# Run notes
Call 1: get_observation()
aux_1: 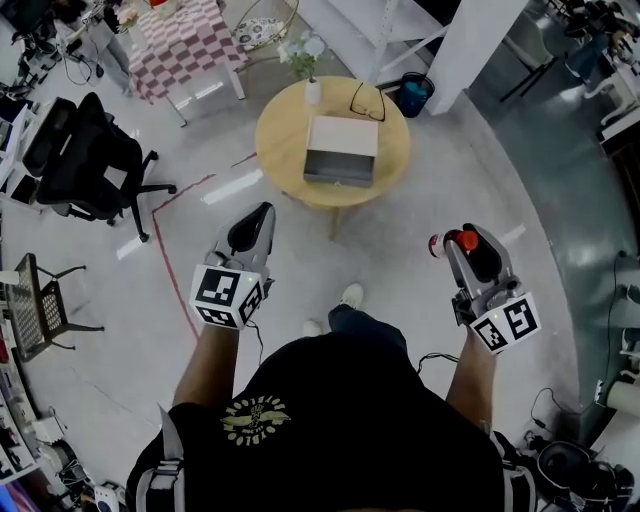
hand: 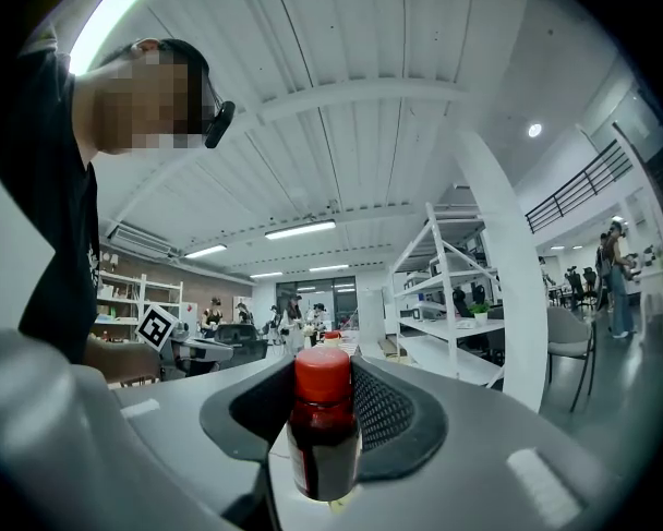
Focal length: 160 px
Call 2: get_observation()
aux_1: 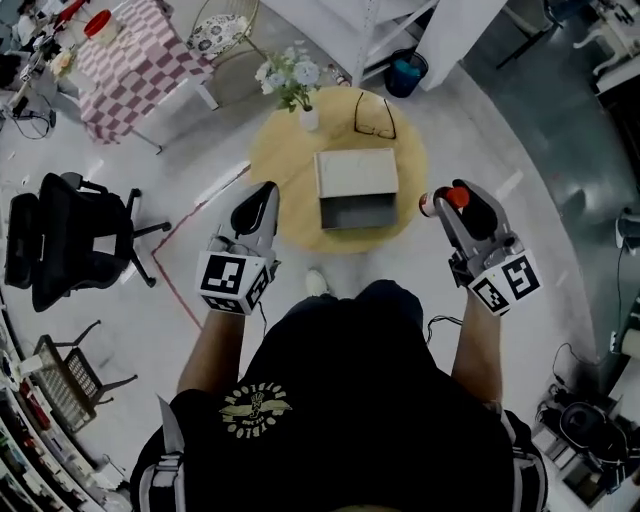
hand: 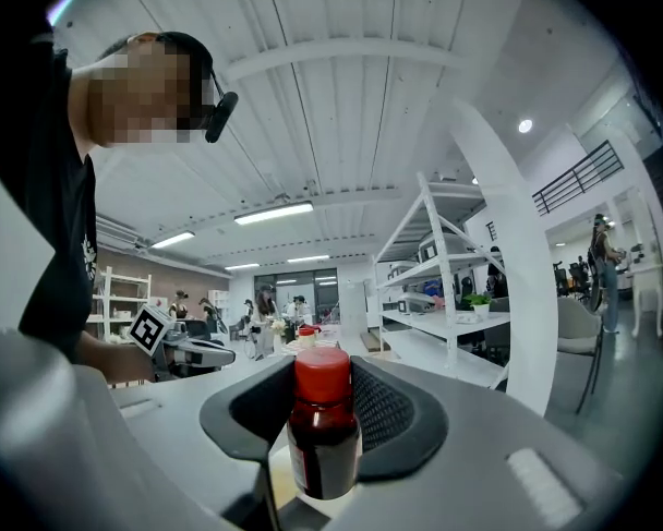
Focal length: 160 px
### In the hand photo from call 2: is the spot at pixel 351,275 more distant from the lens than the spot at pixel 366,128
Yes

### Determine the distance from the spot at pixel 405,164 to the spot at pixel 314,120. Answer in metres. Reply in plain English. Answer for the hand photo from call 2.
The distance is about 1.31 m.

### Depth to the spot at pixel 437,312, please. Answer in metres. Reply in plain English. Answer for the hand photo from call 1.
Close to 1.83 m.

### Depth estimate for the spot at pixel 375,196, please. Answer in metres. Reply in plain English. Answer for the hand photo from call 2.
Depth: 2.47 m.

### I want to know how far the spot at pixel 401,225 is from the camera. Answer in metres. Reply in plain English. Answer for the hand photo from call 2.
I'd estimate 1.39 m.

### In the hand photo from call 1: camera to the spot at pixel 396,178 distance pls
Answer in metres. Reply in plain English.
About 2.10 m.

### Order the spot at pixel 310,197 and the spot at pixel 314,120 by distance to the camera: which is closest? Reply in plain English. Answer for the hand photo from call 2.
The spot at pixel 314,120, I think.

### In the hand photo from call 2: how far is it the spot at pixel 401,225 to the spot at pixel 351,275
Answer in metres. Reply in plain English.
Just about 4.30 m.

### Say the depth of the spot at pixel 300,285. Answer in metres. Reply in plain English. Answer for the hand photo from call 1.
Approximately 5.74 m.

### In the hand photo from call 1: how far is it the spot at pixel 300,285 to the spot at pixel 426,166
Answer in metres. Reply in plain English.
Roughly 4.97 m in a straight line.

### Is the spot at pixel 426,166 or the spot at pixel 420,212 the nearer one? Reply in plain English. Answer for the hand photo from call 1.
The spot at pixel 426,166 is the nearer one.

